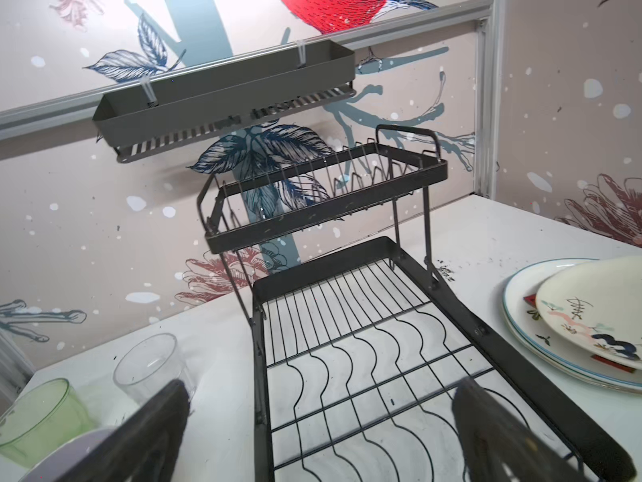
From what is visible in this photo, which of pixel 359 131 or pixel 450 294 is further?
pixel 359 131

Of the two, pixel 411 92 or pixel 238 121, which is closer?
pixel 238 121

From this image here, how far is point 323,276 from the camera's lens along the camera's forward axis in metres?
0.538

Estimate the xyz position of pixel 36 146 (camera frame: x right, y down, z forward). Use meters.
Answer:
(-0.501, -0.156, 0.467)

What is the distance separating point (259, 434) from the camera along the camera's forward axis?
0.914 feet

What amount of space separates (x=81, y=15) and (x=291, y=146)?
15.79 inches

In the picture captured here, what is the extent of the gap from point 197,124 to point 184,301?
415 mm

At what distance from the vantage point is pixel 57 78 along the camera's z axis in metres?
0.446

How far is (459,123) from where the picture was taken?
716mm

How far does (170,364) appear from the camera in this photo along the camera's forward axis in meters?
0.371

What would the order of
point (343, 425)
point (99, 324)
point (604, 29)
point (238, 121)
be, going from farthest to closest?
point (99, 324), point (604, 29), point (238, 121), point (343, 425)

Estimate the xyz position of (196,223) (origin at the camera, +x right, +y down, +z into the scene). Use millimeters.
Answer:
(-280, -36, 602)

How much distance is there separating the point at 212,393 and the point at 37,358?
0.475 m

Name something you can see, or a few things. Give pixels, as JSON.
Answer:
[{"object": "black wire dish rack", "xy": [351, 355]}]

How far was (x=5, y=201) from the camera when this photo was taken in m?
0.478

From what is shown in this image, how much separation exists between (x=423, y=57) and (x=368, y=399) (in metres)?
0.677

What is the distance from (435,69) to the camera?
64.6 centimetres

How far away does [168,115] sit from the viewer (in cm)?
37.6
